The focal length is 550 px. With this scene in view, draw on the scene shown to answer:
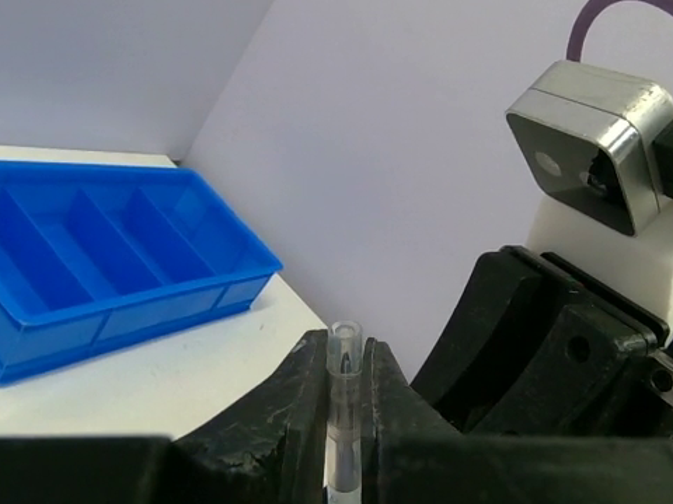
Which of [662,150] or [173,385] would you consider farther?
[173,385]

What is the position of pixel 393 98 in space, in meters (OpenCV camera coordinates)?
(0.081, -0.215, 0.787)

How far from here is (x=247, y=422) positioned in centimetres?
8.6

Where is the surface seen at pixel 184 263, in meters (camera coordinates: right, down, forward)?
(-0.182, 0.015, 0.672)

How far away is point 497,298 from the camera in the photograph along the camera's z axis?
6.49 inches

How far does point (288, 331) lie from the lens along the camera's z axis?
0.738 meters

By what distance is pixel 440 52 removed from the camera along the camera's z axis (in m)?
0.747

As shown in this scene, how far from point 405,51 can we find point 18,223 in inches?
20.56

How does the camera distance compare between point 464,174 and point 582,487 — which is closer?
point 582,487

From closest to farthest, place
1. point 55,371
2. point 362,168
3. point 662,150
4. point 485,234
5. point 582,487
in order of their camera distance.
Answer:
point 582,487 → point 662,150 → point 55,371 → point 485,234 → point 362,168

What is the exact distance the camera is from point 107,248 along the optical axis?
2.037 ft

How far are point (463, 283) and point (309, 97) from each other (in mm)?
365

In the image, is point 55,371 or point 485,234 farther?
point 485,234

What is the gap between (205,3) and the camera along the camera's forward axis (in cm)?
78.3

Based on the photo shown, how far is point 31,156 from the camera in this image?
72.5 cm

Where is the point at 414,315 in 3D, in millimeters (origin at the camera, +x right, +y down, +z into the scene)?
(115, 94, 801)

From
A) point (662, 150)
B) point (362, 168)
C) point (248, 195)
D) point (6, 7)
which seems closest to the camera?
point (662, 150)

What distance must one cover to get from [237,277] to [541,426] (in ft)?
1.722

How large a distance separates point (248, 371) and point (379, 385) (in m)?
0.550

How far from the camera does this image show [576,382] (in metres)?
0.139

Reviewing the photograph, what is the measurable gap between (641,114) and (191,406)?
50.5 centimetres

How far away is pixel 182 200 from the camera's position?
2.538 feet

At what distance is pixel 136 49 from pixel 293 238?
1.121ft
